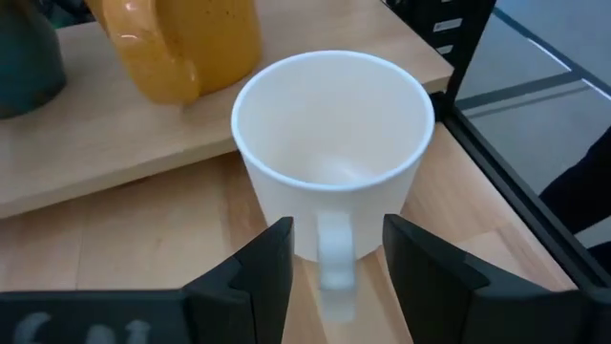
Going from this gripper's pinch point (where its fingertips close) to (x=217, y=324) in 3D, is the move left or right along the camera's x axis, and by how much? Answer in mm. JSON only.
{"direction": "left", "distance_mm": 23}

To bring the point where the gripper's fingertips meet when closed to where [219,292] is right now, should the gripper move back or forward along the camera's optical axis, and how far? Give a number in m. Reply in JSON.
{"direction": "back", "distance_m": 0.053}

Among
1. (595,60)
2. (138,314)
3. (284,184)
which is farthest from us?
(595,60)

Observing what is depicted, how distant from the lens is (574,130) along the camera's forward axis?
132.2 centimetres

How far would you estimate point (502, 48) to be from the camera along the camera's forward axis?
171.8 cm

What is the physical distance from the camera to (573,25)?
182.0 cm

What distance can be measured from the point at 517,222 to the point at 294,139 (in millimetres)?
154

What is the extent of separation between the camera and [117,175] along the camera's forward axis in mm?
180

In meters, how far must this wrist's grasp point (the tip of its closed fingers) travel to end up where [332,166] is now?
0.08

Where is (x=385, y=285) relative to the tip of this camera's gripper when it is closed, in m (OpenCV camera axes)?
(0.034, 0.044, 0.068)

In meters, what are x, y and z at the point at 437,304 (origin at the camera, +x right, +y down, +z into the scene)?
(0.029, 0.029, 0.069)

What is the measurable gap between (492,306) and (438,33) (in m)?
0.50

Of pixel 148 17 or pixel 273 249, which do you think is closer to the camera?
pixel 273 249

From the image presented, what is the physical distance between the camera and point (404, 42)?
24.1cm

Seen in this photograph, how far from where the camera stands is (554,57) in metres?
1.64

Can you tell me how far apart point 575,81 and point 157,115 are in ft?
6.48

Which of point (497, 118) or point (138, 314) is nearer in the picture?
point (138, 314)

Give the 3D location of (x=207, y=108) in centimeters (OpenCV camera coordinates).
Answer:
(-6.7, -4.4, 20.5)

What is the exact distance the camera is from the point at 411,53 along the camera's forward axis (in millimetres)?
232

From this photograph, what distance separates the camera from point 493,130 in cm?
134.4

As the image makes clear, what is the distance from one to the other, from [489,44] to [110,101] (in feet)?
6.71

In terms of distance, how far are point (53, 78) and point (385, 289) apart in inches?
10.07

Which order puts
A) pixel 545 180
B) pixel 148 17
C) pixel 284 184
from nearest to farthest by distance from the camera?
pixel 284 184, pixel 148 17, pixel 545 180

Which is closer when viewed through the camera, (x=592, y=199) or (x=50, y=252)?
(x=50, y=252)

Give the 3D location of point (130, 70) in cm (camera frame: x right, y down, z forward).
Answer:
(-9.0, -5.3, 15.5)

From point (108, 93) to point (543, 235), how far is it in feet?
1.01

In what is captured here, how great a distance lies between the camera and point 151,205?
0.708 ft
